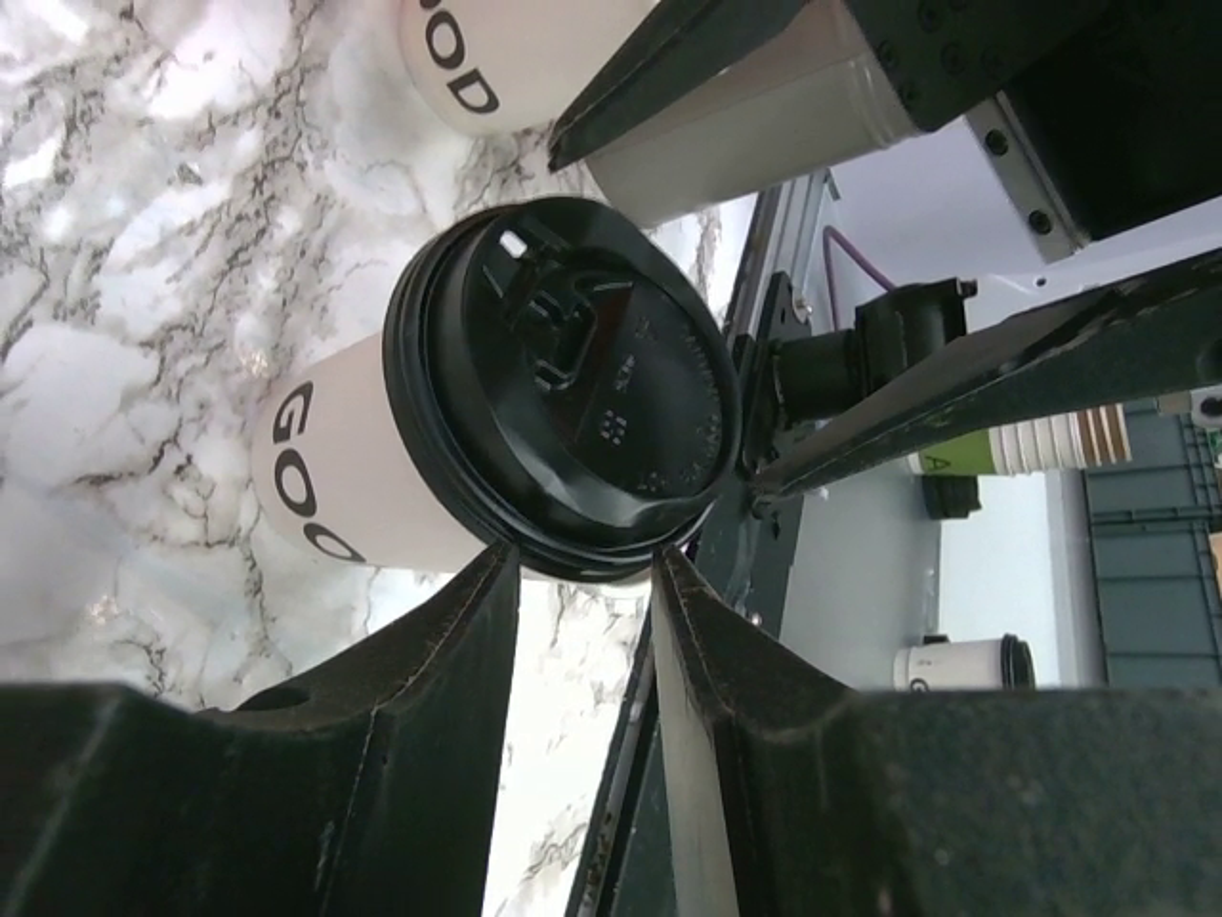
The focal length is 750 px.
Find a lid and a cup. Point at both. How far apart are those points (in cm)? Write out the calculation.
Lid: at (579, 371), depth ≈ 16.0 cm
Cup: at (541, 400), depth ≈ 14.7 cm
Difference across the image ≈ 1.0 cm
Depth difference = 16.0 − 14.7 = 1.3 cm
Total distance = √(difference across the image² + depth difference²) = √(1.0² + 1.3²) = 1.6 cm
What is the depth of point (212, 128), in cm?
22.1
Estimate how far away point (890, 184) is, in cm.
74.2
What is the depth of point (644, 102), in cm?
14.9
